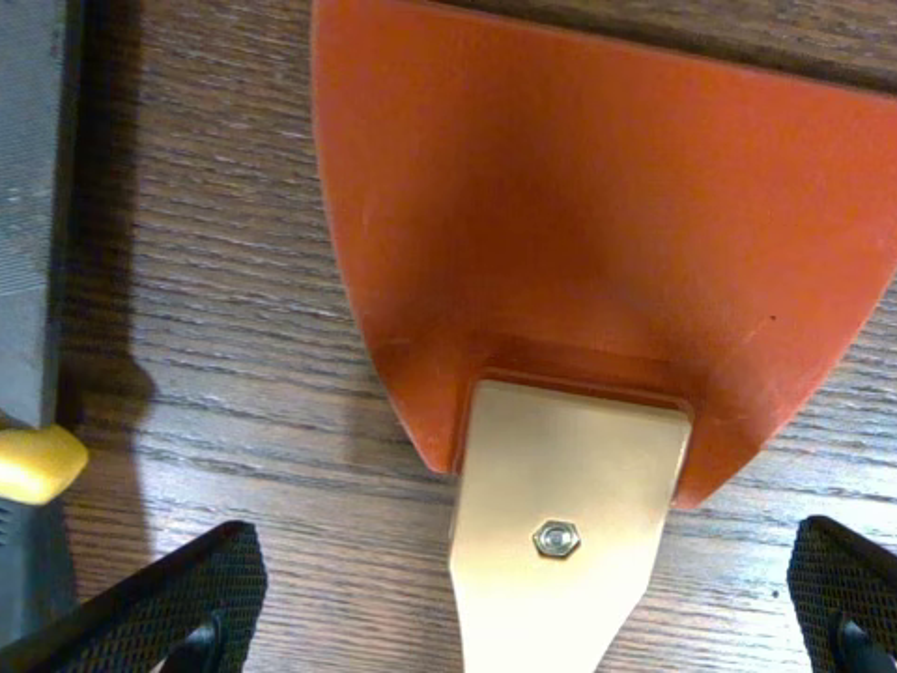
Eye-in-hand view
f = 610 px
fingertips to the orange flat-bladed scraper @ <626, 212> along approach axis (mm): 22
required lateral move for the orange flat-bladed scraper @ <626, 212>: right
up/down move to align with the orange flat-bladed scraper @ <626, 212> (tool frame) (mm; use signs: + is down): -48
